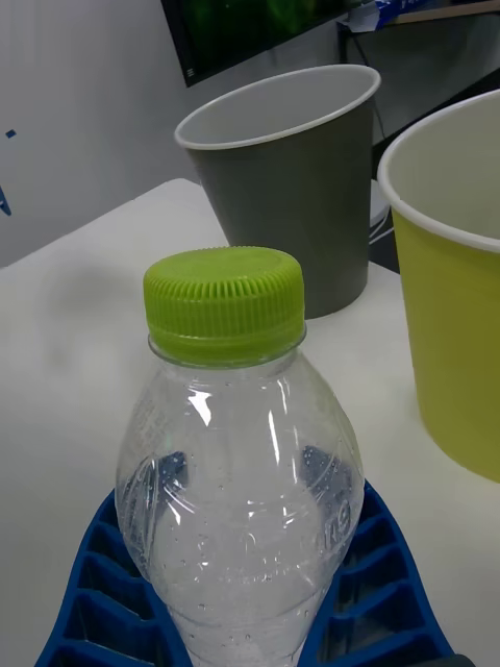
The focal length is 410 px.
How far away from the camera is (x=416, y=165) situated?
27.9 centimetres

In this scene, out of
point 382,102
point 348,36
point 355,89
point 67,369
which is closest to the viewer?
point 355,89

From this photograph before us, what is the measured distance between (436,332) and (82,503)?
1.171 ft

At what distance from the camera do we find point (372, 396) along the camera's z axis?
41.0 centimetres

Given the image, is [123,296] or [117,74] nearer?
[123,296]

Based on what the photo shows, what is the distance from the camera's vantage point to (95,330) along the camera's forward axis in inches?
24.37

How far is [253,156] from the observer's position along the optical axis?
356mm

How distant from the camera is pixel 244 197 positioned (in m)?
0.40

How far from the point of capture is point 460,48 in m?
2.73

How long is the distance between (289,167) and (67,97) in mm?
1547

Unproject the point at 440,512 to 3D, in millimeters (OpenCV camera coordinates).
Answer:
(152, 138, 318)

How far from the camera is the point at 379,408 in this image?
0.40 meters

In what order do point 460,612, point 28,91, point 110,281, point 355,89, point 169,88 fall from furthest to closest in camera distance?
point 169,88 > point 28,91 > point 110,281 > point 355,89 > point 460,612

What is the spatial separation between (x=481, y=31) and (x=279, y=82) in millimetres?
3293

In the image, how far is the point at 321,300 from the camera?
0.49 m

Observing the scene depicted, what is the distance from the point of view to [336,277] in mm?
475

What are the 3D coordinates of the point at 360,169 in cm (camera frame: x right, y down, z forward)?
(11.4, -16.5, 40.2)

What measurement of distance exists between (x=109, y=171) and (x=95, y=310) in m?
1.29

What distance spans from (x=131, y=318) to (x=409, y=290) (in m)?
0.45

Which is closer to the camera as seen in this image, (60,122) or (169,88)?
(60,122)

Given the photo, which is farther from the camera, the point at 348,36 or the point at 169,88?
the point at 348,36

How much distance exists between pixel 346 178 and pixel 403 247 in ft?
0.59

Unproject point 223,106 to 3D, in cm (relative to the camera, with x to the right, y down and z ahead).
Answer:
(-2.6, -27.4, 48.4)
